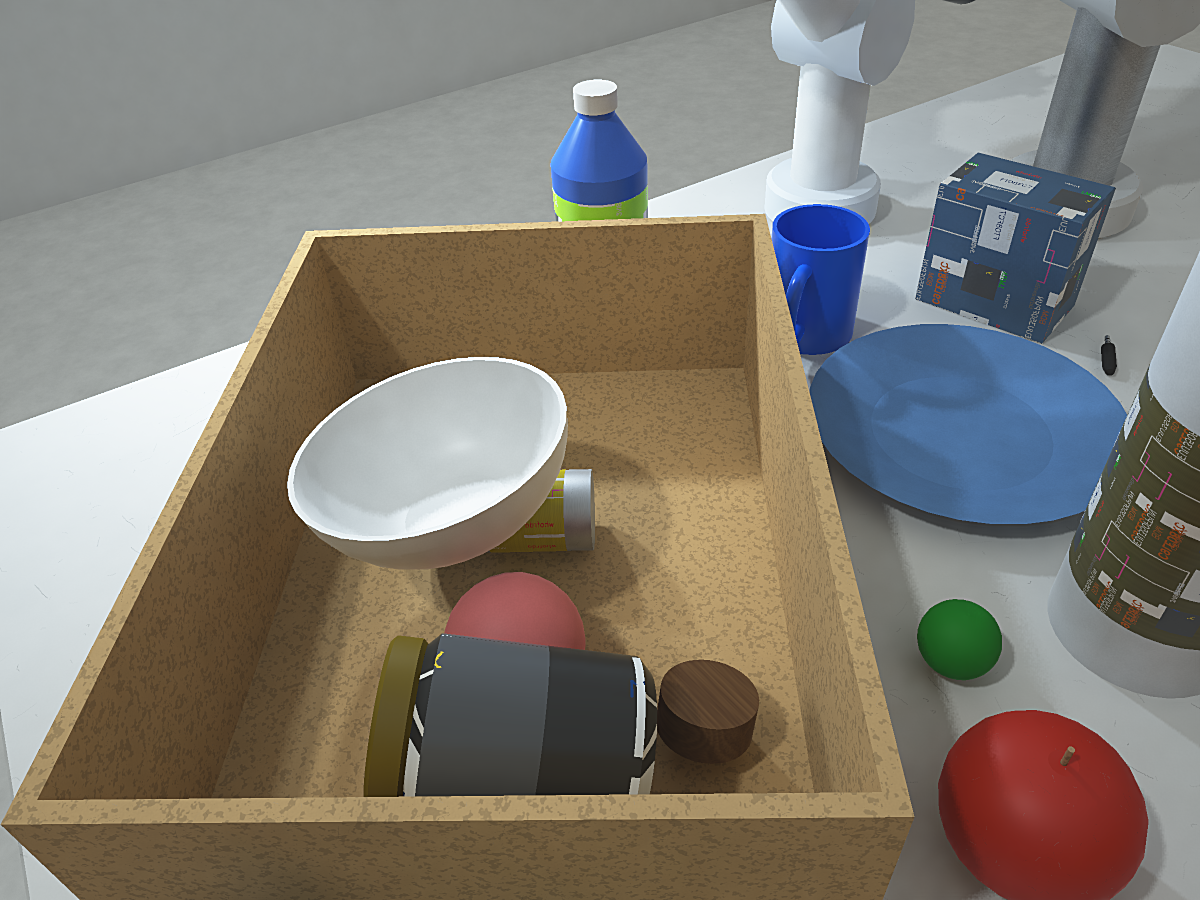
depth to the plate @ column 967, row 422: 60.2 cm
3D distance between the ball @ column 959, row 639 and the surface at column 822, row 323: 28.1 cm
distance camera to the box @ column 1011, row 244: 64.1 cm
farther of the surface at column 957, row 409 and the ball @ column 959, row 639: the surface at column 957, row 409
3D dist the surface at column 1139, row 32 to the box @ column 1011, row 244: 19.0 cm
